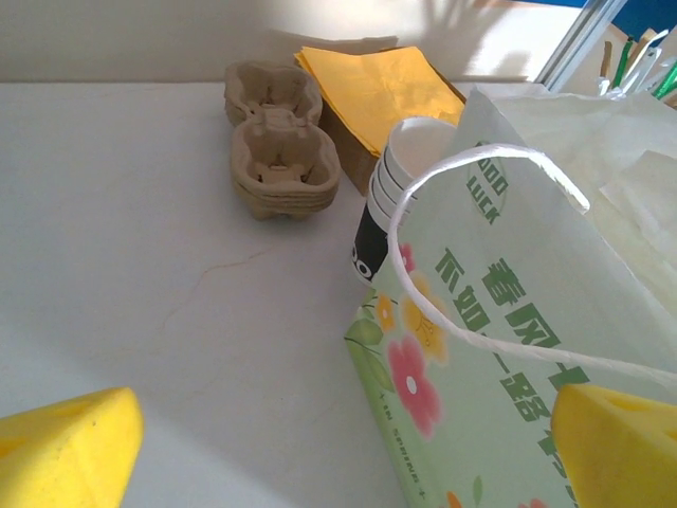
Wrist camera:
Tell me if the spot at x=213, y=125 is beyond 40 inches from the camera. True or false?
false
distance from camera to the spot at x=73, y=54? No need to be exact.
Roughly 20 inches from the viewpoint.
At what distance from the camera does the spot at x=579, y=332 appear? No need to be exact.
It's 6 inches away.
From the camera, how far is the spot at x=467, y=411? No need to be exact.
The spot at x=467, y=411 sits about 9 inches away.
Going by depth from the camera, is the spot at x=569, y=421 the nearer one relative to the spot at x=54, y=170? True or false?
true
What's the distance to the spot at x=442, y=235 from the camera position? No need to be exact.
Roughly 8 inches from the viewpoint.
